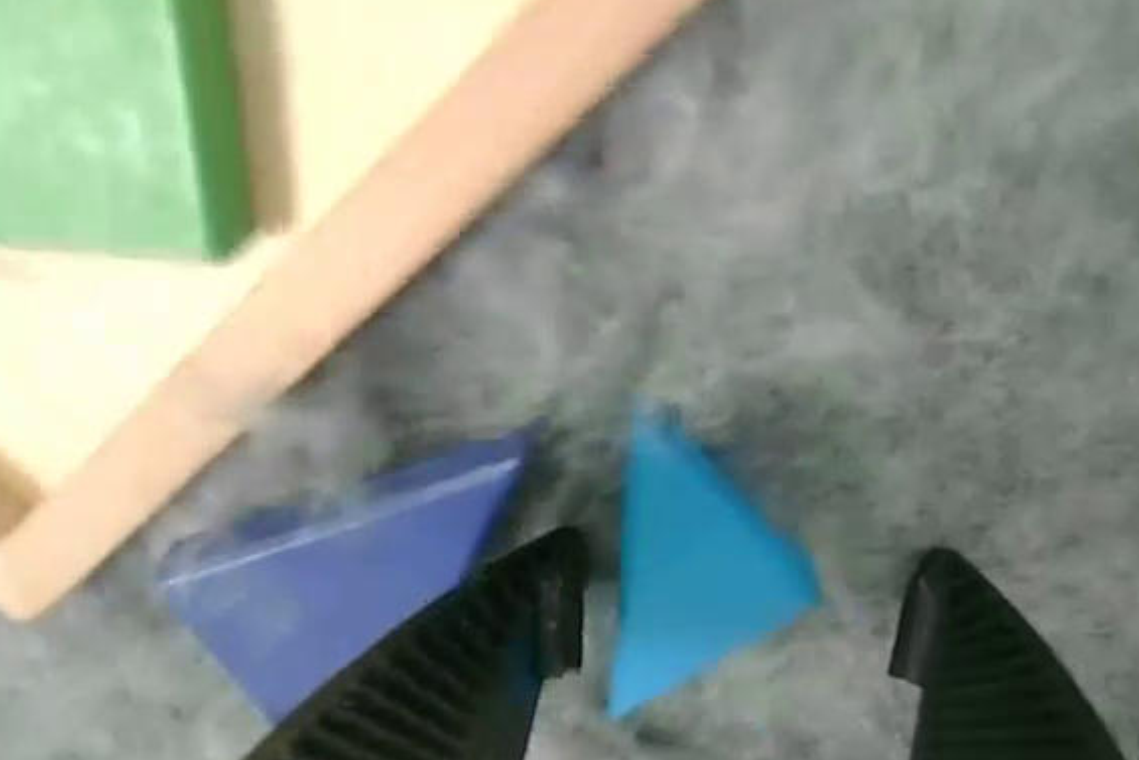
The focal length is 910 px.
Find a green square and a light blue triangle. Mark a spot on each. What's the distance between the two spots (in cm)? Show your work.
Green square: pixel (87, 89), depth: about 8.5 cm
Light blue triangle: pixel (694, 563), depth: about 10.8 cm
Difference in the image plane: about 7.5 cm
Depth difference = 10.8 - 8.5 = 2.3 cm
Distance = sqrt(difference in the image plane^2 + depth difference^2) = sqrt(7.5^2 + 2.3^2) = 7.8 cm
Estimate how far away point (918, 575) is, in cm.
11.1
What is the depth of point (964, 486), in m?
0.110
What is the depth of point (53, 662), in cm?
13.3
